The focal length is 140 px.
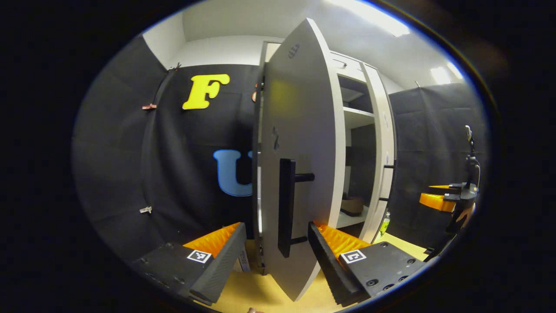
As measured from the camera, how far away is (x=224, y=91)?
785 mm

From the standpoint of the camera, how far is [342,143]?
0.428 feet

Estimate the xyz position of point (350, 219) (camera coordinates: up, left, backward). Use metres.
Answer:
(-0.269, -0.289, -0.442)

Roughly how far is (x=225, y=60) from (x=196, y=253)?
3.998 feet

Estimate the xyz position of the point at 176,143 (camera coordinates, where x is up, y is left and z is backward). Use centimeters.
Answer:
(10.8, 61.6, -68.2)

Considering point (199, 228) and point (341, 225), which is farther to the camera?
point (199, 228)

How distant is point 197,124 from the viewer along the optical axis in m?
0.736

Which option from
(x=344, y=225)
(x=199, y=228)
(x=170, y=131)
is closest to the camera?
(x=344, y=225)

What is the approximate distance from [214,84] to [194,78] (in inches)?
6.91

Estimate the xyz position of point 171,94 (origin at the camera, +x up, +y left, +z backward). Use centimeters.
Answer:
(48.6, 70.4, -62.7)

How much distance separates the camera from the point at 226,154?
0.828 metres

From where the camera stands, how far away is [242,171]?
0.867m

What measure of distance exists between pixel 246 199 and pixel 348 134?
791 mm

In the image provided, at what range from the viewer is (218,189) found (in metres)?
0.817

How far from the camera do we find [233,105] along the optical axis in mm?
820

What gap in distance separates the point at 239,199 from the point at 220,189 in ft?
0.484

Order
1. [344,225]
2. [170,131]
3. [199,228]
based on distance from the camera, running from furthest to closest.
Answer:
[199,228], [170,131], [344,225]

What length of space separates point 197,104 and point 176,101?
0.161 m

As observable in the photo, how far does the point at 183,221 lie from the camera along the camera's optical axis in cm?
70.6

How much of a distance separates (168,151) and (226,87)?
607mm

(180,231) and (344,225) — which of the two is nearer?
(344,225)

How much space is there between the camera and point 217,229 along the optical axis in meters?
0.812

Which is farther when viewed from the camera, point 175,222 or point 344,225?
point 175,222
